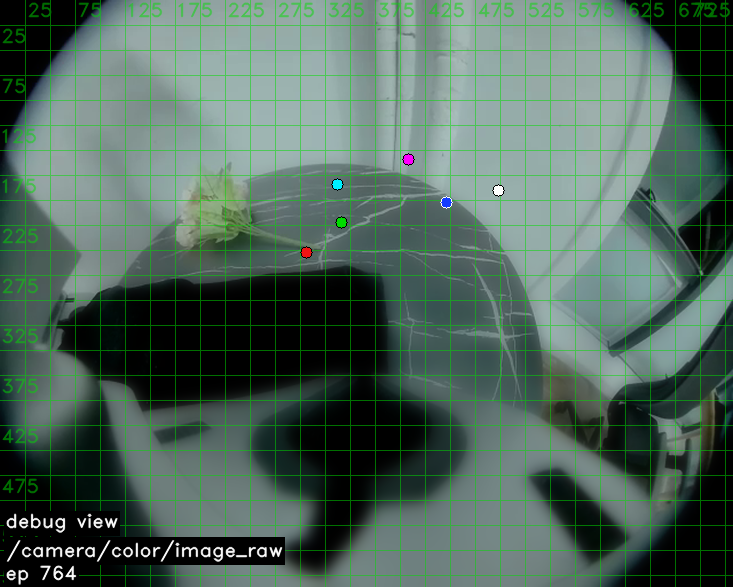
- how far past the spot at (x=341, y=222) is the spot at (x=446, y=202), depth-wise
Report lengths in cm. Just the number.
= 3.3
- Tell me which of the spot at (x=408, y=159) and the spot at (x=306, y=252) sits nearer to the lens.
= spot at (x=306, y=252)
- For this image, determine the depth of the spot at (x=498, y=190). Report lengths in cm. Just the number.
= 46.1
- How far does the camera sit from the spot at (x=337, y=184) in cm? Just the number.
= 30.9
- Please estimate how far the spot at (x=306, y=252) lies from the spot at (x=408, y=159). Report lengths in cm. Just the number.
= 53.0
